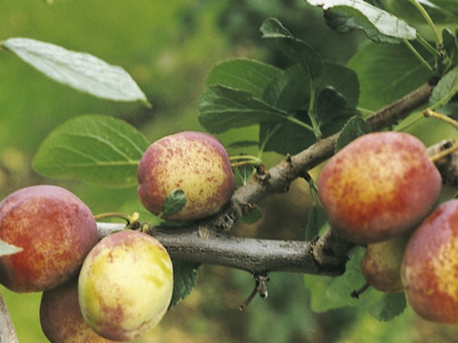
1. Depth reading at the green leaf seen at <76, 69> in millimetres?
About 413 mm.
